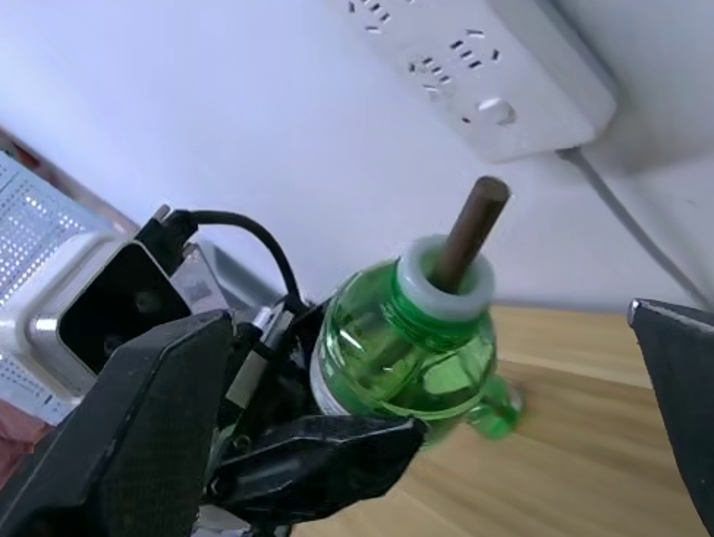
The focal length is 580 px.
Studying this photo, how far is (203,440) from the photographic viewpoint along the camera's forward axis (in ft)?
0.300

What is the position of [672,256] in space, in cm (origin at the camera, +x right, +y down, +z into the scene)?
(19.6, -0.8, 34.3)

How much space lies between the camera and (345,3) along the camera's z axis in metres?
0.276

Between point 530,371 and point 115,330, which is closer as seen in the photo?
point 115,330

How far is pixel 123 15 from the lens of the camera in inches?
20.68

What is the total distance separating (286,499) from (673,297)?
1.080 ft

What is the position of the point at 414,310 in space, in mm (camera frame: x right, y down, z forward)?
(13, 9, 130)

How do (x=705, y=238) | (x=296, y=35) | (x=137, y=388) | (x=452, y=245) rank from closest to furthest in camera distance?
(x=137, y=388)
(x=452, y=245)
(x=705, y=238)
(x=296, y=35)

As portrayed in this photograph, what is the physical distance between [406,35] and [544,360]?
0.292 metres

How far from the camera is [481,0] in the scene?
22.8cm

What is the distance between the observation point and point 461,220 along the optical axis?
113mm

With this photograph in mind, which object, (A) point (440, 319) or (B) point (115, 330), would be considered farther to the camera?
(B) point (115, 330)

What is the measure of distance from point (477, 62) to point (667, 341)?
0.199 meters

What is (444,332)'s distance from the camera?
0.433 feet

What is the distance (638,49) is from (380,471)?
0.211 m

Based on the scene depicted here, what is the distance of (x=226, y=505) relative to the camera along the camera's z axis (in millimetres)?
163

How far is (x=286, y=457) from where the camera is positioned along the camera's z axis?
0.152 m

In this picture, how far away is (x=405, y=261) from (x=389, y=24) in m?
0.183

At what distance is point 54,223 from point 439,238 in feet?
4.294

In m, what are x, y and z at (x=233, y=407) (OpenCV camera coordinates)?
(-0.037, 0.042, 0.175)

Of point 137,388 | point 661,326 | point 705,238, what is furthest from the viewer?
point 705,238

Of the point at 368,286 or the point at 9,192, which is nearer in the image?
the point at 368,286

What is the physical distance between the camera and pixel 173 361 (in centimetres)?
8.0
